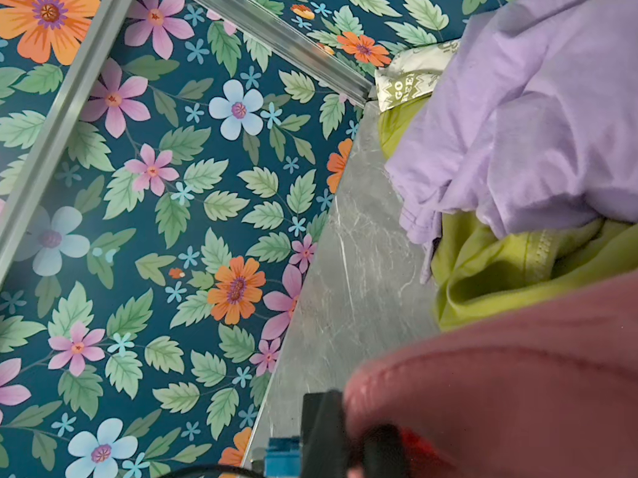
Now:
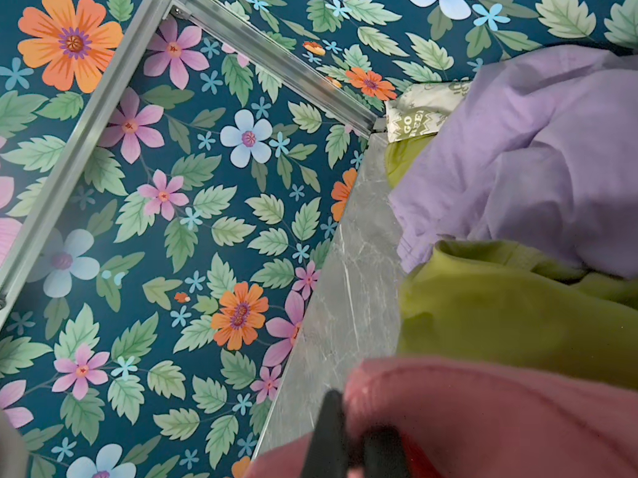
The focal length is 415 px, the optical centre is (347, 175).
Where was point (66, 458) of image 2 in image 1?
[66, 433]
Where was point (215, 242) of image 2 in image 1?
[208, 217]
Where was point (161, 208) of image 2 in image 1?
[150, 183]
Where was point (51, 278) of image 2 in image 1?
[40, 256]
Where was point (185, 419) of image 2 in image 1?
[184, 392]
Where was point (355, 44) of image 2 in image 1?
[344, 5]
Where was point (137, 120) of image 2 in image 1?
[121, 92]
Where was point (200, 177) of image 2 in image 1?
[189, 151]
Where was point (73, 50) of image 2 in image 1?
[48, 19]
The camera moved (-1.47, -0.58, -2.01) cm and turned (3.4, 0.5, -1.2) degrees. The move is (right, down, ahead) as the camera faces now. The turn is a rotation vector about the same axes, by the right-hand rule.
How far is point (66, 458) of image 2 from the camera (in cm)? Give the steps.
Same point in image 1: (66, 433)
Lens distortion: small, but non-square pixels can throw off triangulation
Depth ≈ 57.2 cm
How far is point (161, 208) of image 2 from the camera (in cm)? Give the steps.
Same point in image 1: (150, 183)
Lens distortion: small
Without the rotation = (150, 183) rotated by (-3.4, -0.5, 1.2) degrees = (145, 204)
Shift in x = 145 - 161 = -16 px
Pixels from centre = 145 - 347 = -202 px
Depth = (focal length × move right - pixels from centre × move ahead) / shift = (415 × (-1.47) - (-202) × (-2.01)) / (-16) = (-610.05 - 406.02) / (-16) = -1016.07 / (-16) = 63.5 cm
